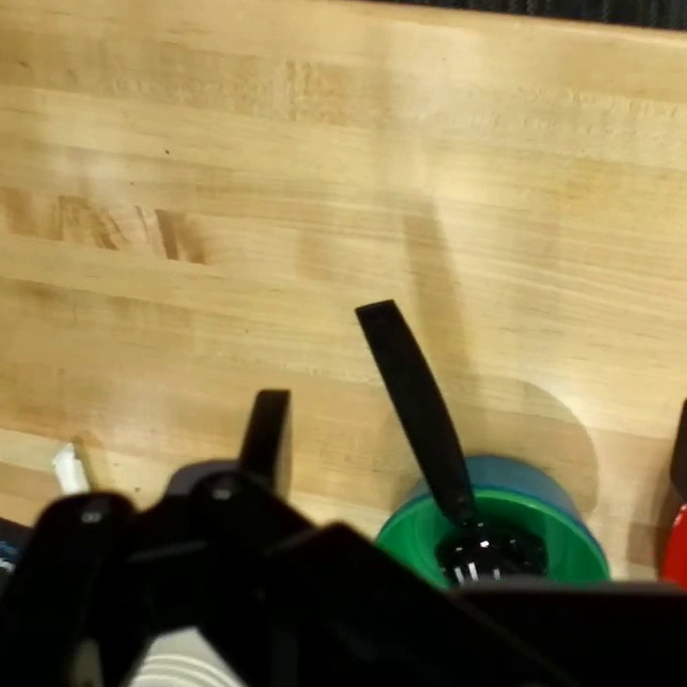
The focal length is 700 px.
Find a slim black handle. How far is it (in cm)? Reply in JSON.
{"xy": [418, 402], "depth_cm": 28.8}
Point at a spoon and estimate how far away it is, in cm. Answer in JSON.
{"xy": [491, 549], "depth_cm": 35.7}
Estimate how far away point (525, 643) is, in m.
0.08
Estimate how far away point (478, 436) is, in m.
0.38
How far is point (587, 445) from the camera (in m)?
0.37
